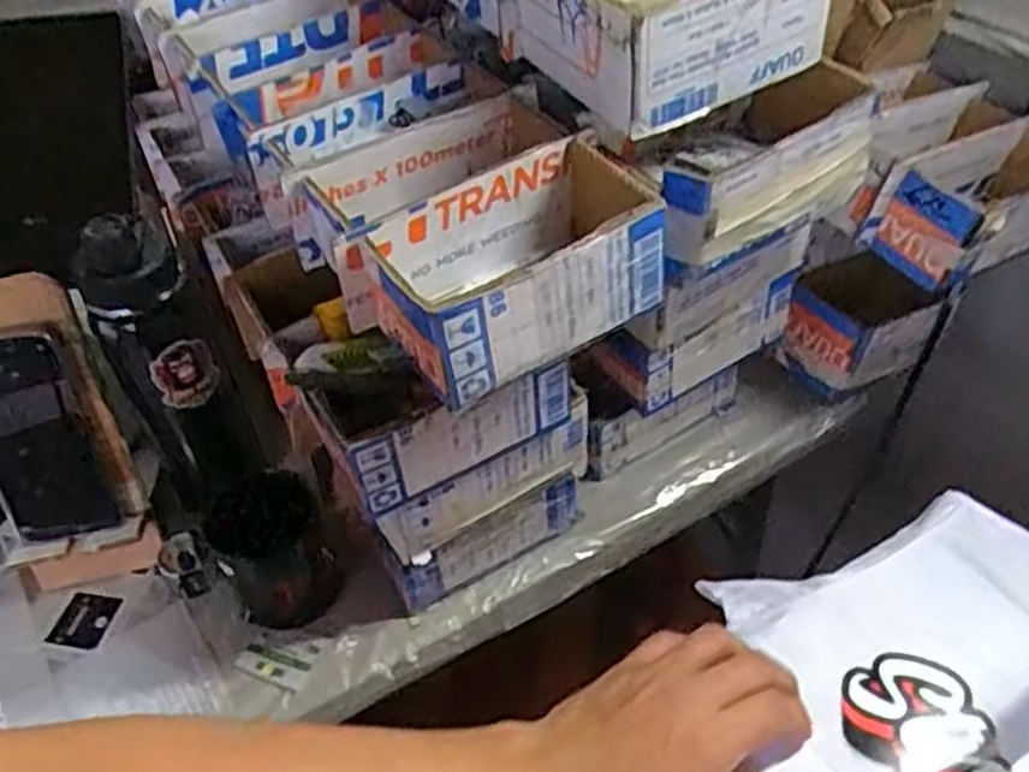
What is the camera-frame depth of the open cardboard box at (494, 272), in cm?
53.3
